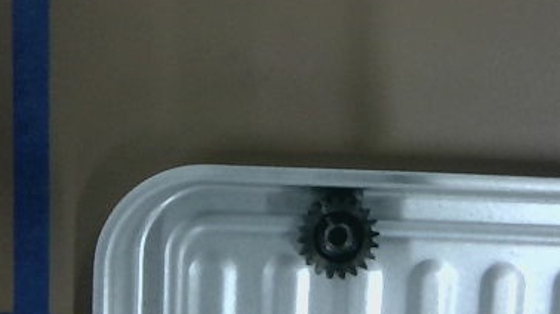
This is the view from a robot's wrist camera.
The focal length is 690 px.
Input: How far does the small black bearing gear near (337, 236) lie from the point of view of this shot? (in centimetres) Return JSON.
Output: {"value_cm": 18.1}
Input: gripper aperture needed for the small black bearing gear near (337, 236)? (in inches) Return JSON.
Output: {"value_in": 0.8}
